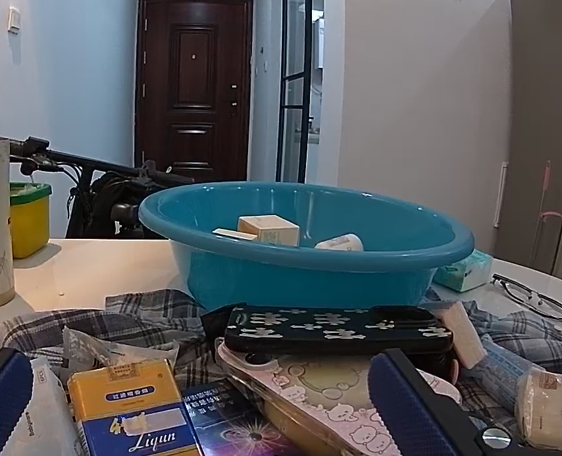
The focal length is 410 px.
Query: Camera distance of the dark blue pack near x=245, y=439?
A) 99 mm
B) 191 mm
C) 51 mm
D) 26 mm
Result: B) 191 mm
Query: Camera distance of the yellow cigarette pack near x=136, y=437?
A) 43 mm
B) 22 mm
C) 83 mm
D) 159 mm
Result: D) 159 mm
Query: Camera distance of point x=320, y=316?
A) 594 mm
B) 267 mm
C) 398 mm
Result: B) 267 mm
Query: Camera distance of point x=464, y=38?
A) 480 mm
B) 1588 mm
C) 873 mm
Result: B) 1588 mm
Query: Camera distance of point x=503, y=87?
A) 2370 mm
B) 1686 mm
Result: B) 1686 mm
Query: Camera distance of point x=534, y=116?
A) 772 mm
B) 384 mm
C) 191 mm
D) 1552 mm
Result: D) 1552 mm
